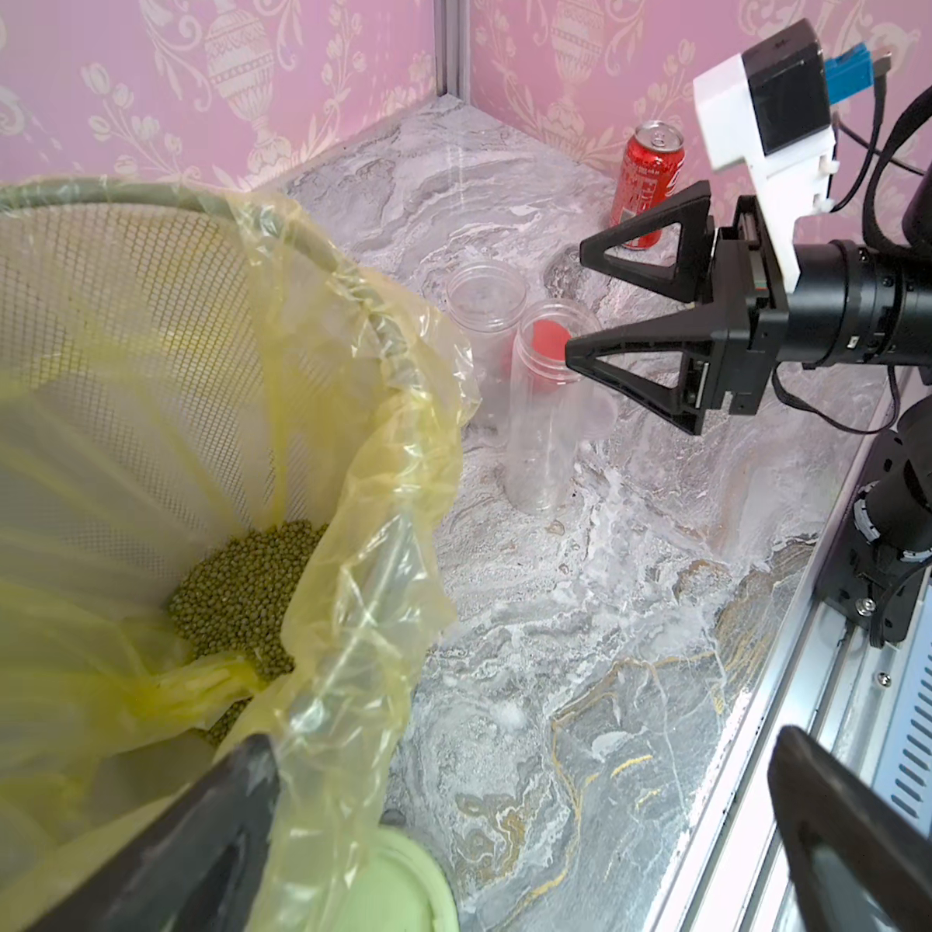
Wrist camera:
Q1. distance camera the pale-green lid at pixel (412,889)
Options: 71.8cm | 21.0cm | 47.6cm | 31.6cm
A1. 21.0cm

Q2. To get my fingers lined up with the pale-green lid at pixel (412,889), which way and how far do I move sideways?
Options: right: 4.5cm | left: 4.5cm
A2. left: 4.5cm

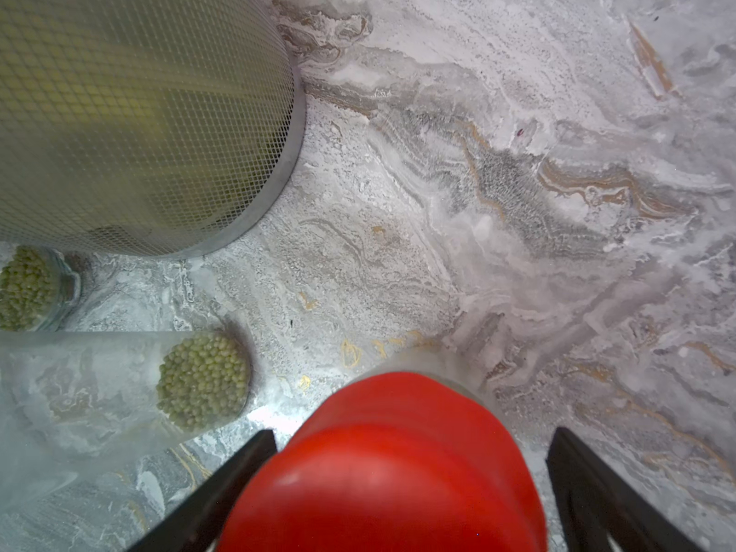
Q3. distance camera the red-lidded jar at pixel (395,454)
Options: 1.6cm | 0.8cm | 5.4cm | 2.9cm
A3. 5.4cm

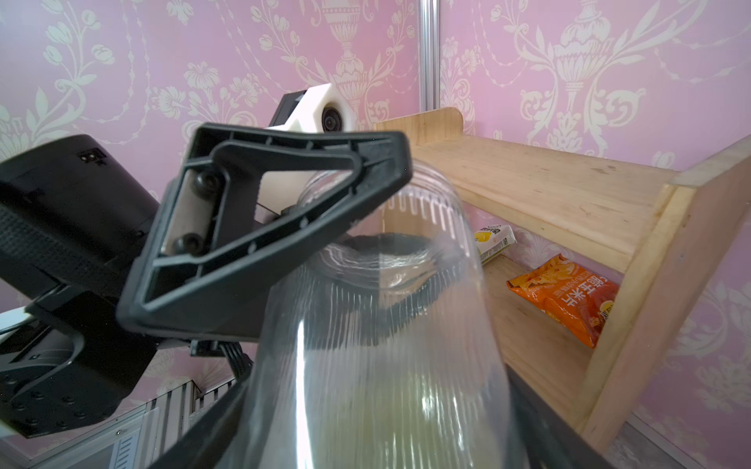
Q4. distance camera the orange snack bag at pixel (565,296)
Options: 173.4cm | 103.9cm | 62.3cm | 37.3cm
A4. 37.3cm

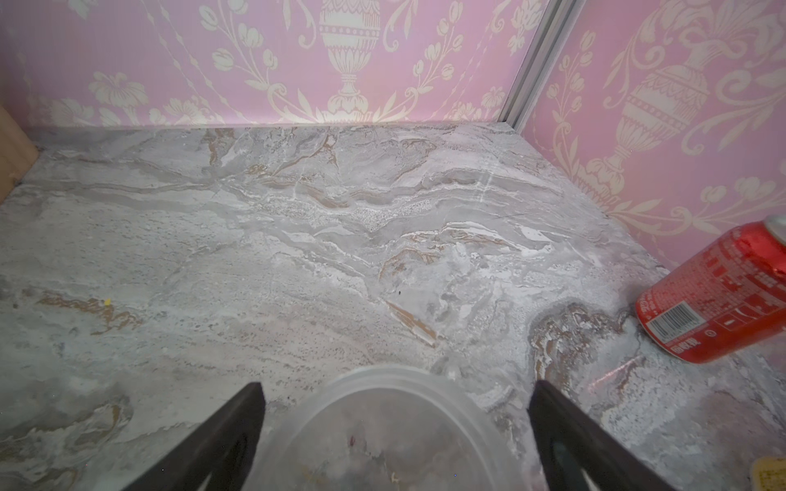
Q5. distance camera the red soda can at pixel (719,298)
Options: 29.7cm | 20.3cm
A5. 20.3cm

